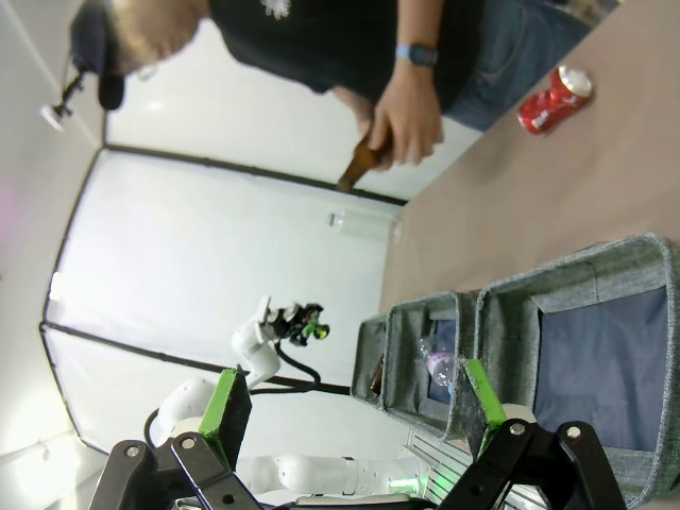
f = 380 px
**Question:** Between the spot at (107,188) and the spot at (304,130), how far is it in centimetres?
**Answer:** 96.0 cm.

**Question:** How far away does the spot at (409,265) sit from the point where this was shot in centimetres?
**Answer:** 104.0 cm.

**Question:** Find the distance between the spot at (483,308) and the camera. I need it in centimetres.
**Answer:** 46.9 cm.

**Question:** What's the distance from my viewpoint to the spot at (304,130) in centimetres?
**Answer:** 151.0 cm.

**Question:** need distance the spot at (409,265) to the spot at (612,238)
I need it in centimetres.
**Answer:** 69.4 cm.

**Question:** Tell me how far it is between the spot at (626,130) and the spot at (483,308). I need it in centimetres.
**Answer:** 28.9 cm.

**Question:** Along the camera's viewing axis, how much farther is the spot at (107,188) than the spot at (612,238) in centimetres?
**Answer:** 119.8 cm.

